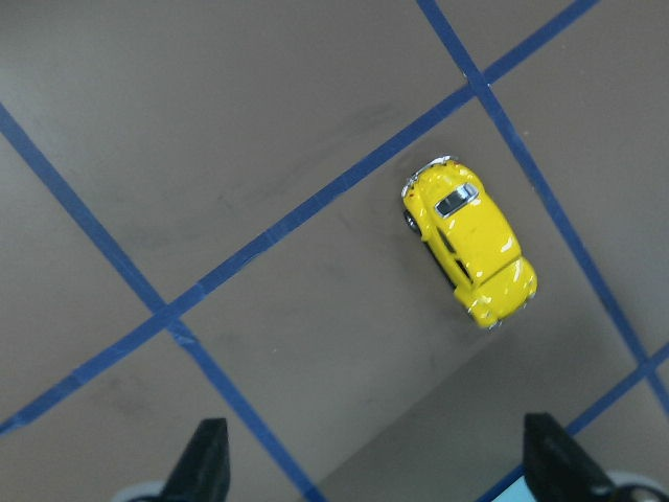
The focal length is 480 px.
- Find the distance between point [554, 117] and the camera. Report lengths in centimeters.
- 31.6 cm.
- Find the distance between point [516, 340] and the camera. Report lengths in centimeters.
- 33.0 cm.
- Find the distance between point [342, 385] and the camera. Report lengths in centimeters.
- 31.3 cm.
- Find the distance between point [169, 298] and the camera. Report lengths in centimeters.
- 28.9 cm.
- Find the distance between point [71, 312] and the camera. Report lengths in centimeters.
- 28.1 cm.
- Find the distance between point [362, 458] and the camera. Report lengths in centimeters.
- 32.0 cm.
